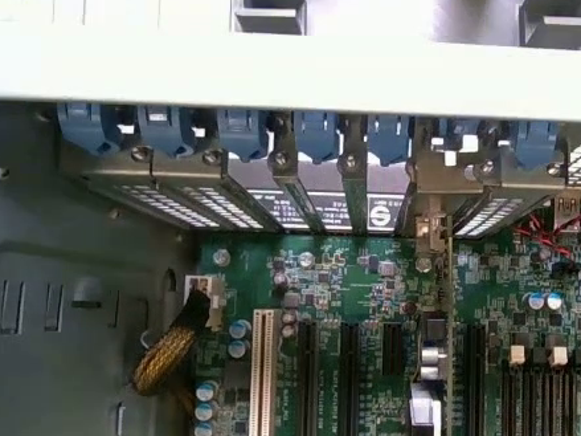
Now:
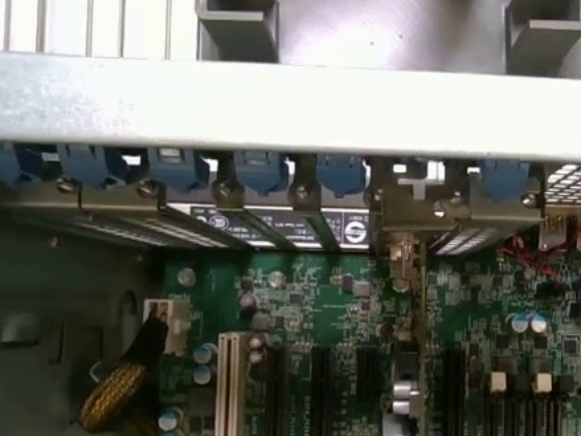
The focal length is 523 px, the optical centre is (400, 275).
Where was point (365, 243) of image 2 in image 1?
[390, 225]
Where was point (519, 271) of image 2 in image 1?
[535, 252]
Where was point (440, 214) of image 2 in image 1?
[472, 178]
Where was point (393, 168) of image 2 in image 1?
[432, 142]
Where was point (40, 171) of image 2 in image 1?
[118, 141]
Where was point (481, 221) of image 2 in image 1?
[509, 190]
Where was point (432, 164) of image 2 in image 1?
[466, 138]
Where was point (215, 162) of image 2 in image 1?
[272, 134]
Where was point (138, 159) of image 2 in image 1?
[203, 132]
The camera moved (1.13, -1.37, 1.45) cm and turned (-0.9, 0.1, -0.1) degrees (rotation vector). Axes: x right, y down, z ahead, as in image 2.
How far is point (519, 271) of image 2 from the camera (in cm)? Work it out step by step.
Match in image 1: (535, 252)
Lens distortion: small
Without the rotation = (535, 252) rotated by (0.9, -0.1, 0.1) degrees = (534, 244)
Parallax in y = 244 - 271 = -27 px
Pixels from centre = 244 - 275 = -31 px
Depth = (focal length · move down - pixels from centre · move ahead) / parallax = (523 · (-1.37) - (-31) · 1.45) / (-27) = (-716.51 - (-44.95)) / (-27) = -671.56 / (-27) = 24.9 cm
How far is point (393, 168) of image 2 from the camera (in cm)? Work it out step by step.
Match in image 1: (432, 142)
Lens distortion: small
Without the rotation = (432, 142) rotated by (0.9, -0.1, 0.1) degrees = (431, 133)
Parallax in x = 431 - 393 = 38 px
Pixels from centre = 431 - 400 = 31 px
Depth = (focal length · move right - pixels from centre · move ahead) / parallax = (523 · 1.13 - 31 · 1.45) / 38 = (590.99 - 44.95) / 38 = 546.04 / 38 = 14.4 cm
